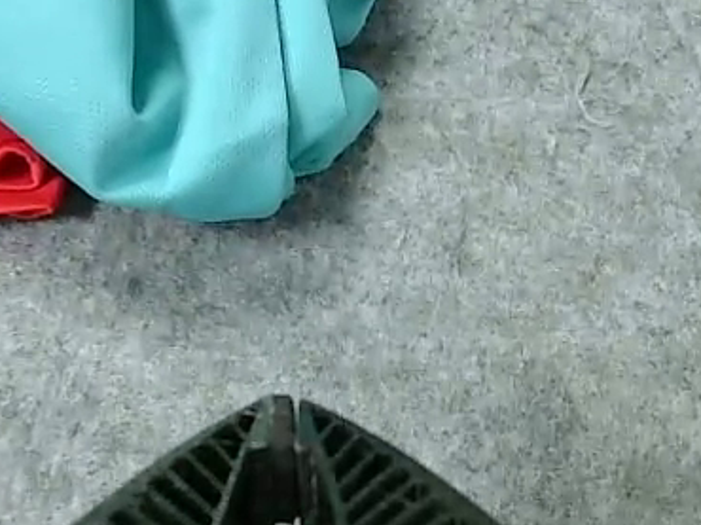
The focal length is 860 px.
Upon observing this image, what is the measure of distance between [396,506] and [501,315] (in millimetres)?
131

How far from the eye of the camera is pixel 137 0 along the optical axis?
0.699 feet

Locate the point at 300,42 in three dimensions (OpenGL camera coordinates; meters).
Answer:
(-0.012, 0.054, -0.211)

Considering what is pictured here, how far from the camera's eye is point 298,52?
0.694 feet

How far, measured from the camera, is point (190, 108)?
0.684 ft

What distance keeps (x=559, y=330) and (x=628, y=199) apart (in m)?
0.041

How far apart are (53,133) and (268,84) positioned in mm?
53

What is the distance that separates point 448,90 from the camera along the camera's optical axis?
0.251 metres

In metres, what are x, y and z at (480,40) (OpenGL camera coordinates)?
(0.038, 0.065, -0.256)

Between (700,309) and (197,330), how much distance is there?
132mm

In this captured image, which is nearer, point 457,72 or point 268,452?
point 268,452

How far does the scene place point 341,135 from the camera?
0.232 meters

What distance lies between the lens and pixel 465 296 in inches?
9.15

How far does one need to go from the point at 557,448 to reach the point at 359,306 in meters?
0.063

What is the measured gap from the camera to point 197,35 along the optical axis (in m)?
0.209

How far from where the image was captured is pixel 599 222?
0.236m

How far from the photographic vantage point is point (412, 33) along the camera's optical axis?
258mm

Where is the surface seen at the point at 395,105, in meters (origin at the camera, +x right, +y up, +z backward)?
(0.013, 0.045, -0.251)

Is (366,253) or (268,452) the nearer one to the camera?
(268,452)

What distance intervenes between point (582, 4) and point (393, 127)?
0.224 feet

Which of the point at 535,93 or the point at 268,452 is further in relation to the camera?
the point at 535,93
